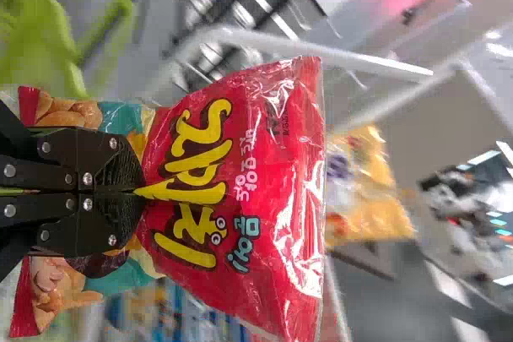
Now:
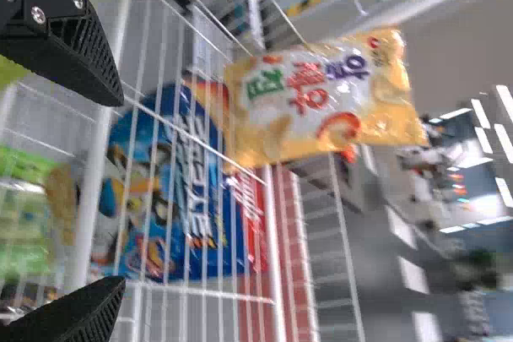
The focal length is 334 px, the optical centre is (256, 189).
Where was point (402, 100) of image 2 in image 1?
[383, 194]
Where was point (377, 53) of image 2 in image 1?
[357, 151]
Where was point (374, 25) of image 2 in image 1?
[352, 124]
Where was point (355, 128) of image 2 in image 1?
[343, 227]
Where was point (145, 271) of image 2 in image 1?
out of view
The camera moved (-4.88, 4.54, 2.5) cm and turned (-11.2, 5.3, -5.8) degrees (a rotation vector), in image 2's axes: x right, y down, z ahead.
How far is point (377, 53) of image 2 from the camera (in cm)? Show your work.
Same point in image 1: (357, 151)
Lens distortion: small
With the camera's turn undone = (357, 151) rotated by (11.2, -5.3, 5.8) degrees = (334, 94)
Shift in x = 334 - 377 = -43 px
Pixels from centre = 334 - 256 = 78 px
Depth = (focal length * move right - pixels from centre * move ahead) / shift = (334 * (-4.88) - 78 * 2.5) / (-43) = (-1629.92 - 195) / (-43) = -1824.92 / (-43) = 42.4 cm
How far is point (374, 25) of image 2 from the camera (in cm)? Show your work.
Same point in image 1: (352, 124)
Lens distortion: small
With the camera's turn undone = (352, 124) rotated by (11.2, -5.3, 5.8) degrees = (333, 64)
Shift in x = 333 - 374 = -41 px
Pixels from centre = 333 - 256 = 77 px
Depth = (focal length * move right - pixels from centre * move ahead) / shift = (334 * (-4.88) - 77 * 2.5) / (-41) = (-1629.92 - 192.5) / (-41) = -1822.42 / (-41) = 44.4 cm
